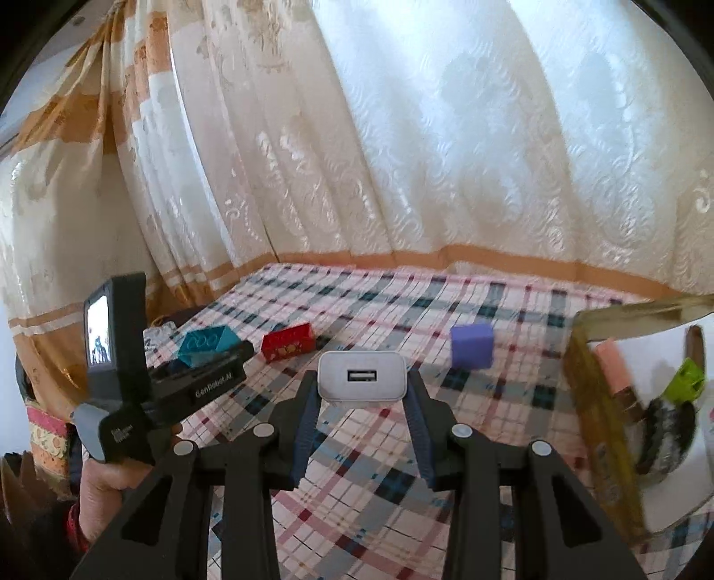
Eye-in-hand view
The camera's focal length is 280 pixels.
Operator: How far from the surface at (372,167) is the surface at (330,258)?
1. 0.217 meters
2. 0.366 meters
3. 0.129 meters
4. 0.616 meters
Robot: 1
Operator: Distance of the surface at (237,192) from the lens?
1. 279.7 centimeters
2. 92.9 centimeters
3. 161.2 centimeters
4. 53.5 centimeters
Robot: 4
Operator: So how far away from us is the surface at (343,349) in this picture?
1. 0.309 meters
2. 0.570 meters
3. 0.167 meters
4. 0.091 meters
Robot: 1
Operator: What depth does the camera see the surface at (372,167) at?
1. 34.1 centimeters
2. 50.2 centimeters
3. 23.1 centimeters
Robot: 1
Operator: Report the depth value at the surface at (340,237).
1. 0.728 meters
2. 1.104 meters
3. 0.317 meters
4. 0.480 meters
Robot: 4
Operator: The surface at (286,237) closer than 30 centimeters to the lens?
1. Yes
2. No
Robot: 2
